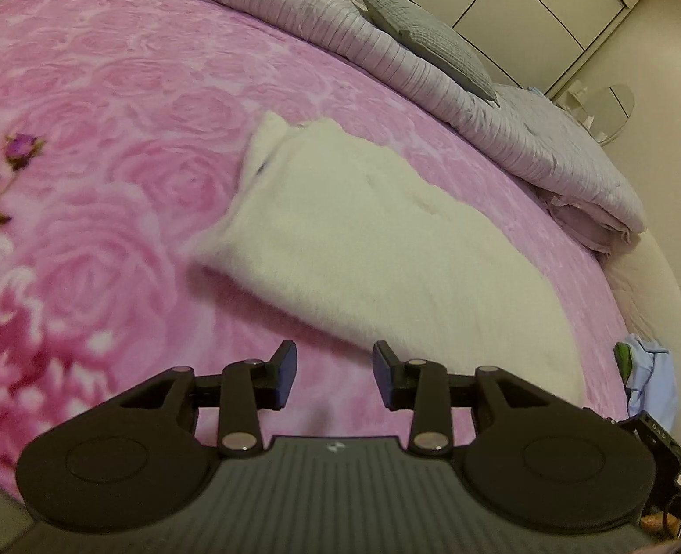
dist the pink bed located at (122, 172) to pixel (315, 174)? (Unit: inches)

6.3 inches or so.

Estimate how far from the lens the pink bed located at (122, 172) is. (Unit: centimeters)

19.9 centimeters from the camera.

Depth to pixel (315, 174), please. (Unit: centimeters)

It's about 27.1 centimeters away.

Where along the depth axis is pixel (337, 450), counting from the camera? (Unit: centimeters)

Approximately 6.3 centimeters.

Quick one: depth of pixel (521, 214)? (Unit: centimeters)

67.2 centimeters from the camera.

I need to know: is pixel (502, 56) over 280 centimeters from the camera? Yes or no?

no

